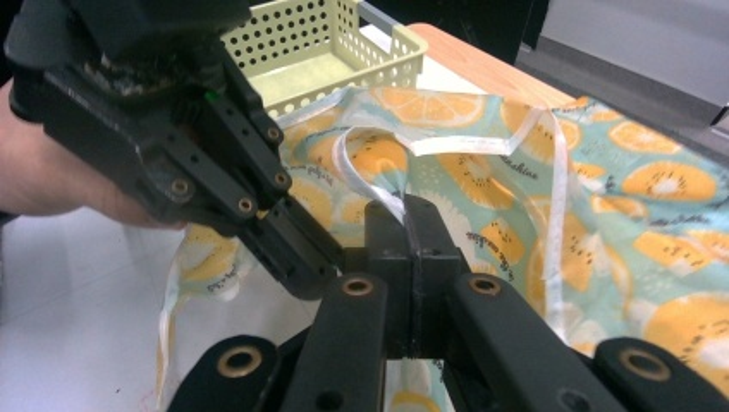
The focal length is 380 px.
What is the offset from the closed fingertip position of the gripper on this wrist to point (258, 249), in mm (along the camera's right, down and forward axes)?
(-50, 11, 35)

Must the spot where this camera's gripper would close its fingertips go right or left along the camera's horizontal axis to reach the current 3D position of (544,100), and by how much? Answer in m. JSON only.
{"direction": "right", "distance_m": 0.210}

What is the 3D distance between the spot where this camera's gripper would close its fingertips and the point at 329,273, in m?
0.040

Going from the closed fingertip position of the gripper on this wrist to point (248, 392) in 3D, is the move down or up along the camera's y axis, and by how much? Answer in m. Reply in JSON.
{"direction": "down", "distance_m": 0.019}

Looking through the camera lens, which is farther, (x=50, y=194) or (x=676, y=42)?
(x=676, y=42)

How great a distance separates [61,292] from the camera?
0.293m

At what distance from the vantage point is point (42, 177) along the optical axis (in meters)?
0.147

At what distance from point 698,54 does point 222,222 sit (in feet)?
5.608

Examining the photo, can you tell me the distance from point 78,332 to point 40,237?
120 mm

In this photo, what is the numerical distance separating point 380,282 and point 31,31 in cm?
12.9

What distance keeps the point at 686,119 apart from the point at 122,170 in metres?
1.794

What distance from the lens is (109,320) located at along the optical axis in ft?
0.903

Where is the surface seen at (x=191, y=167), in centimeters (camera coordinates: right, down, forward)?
(-6.0, -1.3, 13.1)

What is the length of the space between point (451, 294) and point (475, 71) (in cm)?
49.3

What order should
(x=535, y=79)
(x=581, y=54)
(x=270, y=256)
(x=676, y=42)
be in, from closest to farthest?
(x=270, y=256), (x=535, y=79), (x=676, y=42), (x=581, y=54)

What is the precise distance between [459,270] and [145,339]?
0.873ft

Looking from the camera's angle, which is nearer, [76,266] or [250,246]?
[250,246]

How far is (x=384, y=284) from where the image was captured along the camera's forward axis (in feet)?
0.235

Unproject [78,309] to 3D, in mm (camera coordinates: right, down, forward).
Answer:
(-218, 80, 282)

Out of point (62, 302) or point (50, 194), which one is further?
point (62, 302)

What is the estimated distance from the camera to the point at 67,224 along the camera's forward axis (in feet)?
1.117

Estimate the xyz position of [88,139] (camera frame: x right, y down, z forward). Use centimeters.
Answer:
(-8.9, -2.1, 12.0)

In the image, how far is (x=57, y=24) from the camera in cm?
11.6

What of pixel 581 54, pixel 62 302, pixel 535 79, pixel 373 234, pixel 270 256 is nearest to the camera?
pixel 373 234

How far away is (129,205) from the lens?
0.477ft

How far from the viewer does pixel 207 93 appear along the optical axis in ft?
0.493

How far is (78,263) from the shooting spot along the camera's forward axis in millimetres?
311
